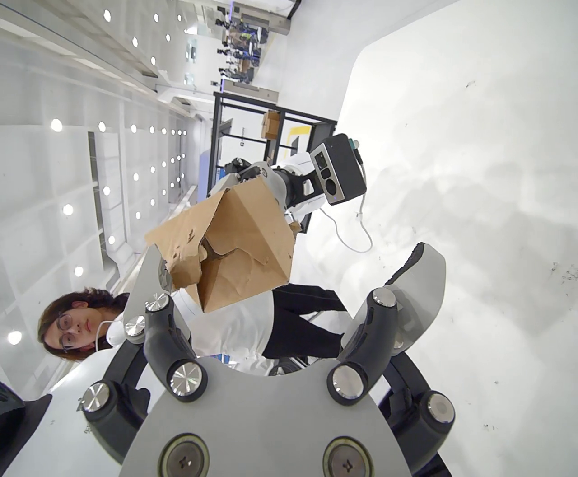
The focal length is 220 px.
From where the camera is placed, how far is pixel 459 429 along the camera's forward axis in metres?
0.24

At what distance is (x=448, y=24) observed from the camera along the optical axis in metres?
0.30

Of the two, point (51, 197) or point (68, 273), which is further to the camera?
point (68, 273)

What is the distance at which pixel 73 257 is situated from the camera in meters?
3.59

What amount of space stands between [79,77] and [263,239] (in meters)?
4.99

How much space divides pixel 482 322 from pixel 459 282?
0.178ft

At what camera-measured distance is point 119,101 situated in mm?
4133

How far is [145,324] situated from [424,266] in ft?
0.37

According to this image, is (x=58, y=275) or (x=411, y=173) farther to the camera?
(x=58, y=275)

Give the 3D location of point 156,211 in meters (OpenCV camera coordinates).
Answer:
(-3.095, -0.572, 5.653)

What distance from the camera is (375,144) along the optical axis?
1.575 feet

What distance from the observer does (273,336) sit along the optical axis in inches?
35.12

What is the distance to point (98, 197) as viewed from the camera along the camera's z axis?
159.74 inches

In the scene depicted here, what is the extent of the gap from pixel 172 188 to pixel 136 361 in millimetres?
6421

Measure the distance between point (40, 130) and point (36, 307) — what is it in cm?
251.7

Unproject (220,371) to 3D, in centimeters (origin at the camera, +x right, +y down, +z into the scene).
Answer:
(-1.6, 3.9, 6.2)

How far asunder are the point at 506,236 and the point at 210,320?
0.85 metres

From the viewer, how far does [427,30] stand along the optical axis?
34.7 centimetres

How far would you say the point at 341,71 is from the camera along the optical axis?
79.52 inches

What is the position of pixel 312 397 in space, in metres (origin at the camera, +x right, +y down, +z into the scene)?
(0.009, 0.042, 0.055)

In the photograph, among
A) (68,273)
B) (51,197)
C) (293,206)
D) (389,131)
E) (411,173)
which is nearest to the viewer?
(293,206)

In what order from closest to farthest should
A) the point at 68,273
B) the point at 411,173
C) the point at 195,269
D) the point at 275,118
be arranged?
the point at 195,269
the point at 411,173
the point at 275,118
the point at 68,273

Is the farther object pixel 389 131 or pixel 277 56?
pixel 277 56
